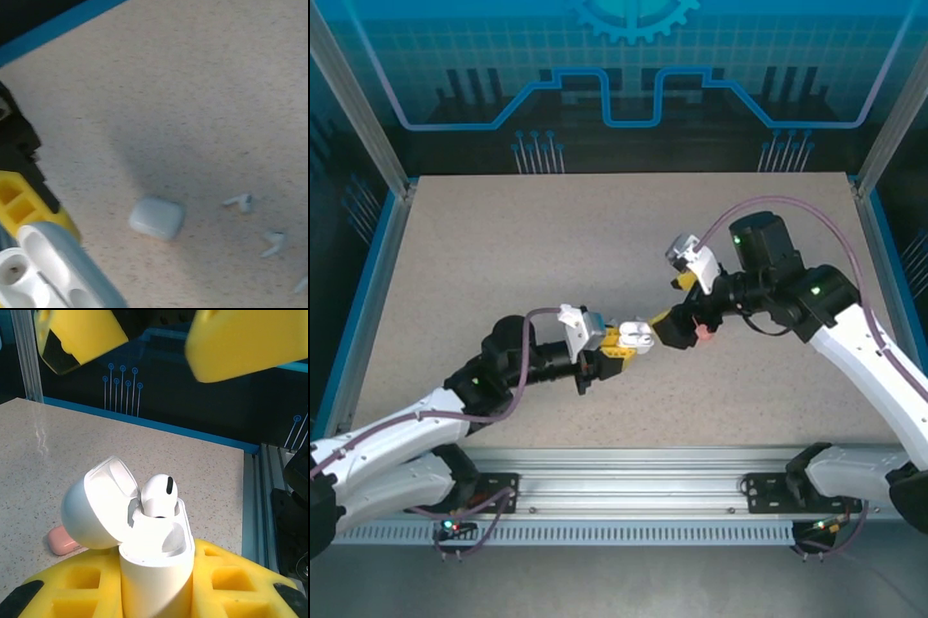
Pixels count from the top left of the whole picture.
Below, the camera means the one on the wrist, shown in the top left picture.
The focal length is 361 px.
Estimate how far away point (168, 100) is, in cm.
50.8
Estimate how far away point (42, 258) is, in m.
0.139
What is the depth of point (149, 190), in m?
0.446
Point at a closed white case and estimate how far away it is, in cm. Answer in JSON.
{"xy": [156, 216], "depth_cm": 40.5}
